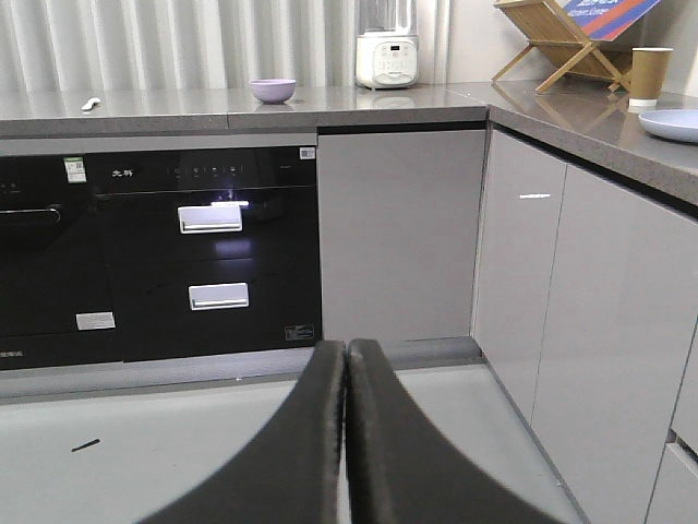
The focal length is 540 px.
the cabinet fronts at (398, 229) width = 0.5 meters
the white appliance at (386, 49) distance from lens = 1.7 meters
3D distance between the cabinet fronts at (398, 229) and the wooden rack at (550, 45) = 0.8 meters
